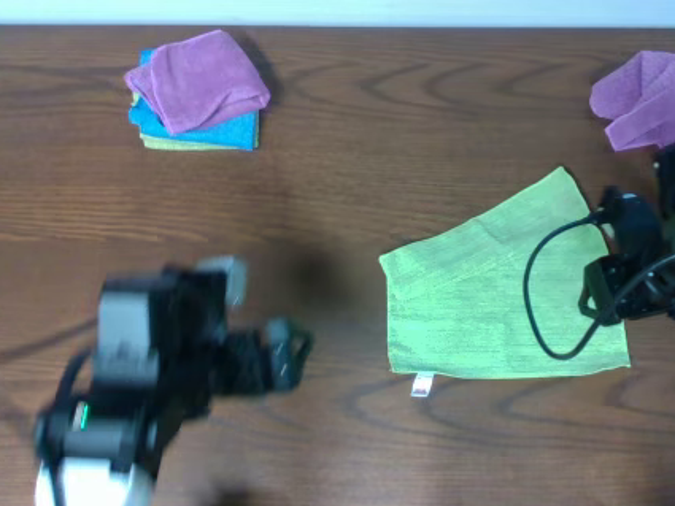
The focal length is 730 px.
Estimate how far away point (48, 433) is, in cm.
49.3
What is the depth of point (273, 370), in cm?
66.2
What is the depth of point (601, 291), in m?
0.73
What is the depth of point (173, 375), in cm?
59.0
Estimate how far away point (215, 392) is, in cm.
63.1
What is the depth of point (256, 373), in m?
0.65
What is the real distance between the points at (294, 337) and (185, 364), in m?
0.11
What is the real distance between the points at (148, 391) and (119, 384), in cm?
2.2
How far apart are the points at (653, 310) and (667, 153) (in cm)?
15.5
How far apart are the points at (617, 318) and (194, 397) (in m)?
0.40
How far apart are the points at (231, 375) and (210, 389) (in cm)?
2.9
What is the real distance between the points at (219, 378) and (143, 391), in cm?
9.4
